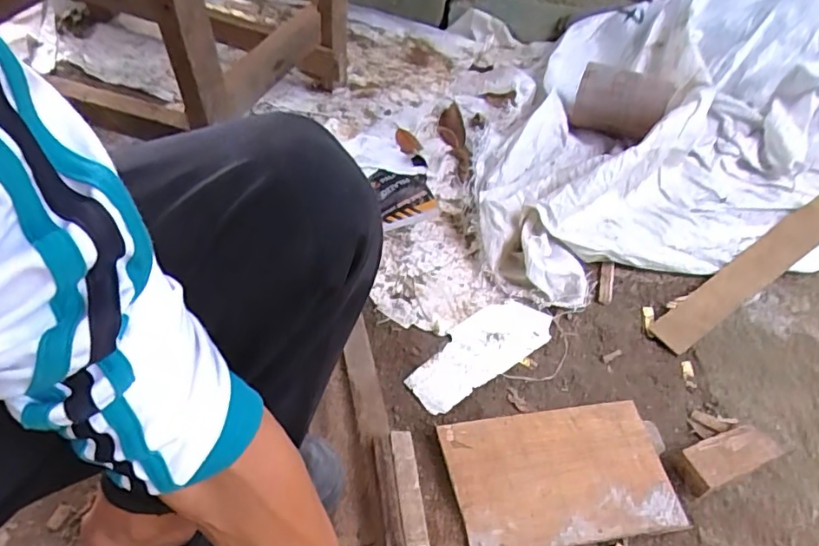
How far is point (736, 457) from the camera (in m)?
0.668
